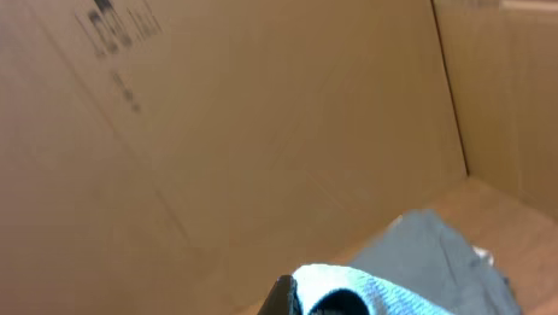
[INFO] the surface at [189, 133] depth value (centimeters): 72.5
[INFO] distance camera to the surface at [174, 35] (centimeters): 65.2
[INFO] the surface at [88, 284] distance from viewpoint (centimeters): 77.7
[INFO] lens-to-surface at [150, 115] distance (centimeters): 69.0
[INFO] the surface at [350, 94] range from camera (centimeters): 79.6
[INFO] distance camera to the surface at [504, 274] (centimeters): 72.0
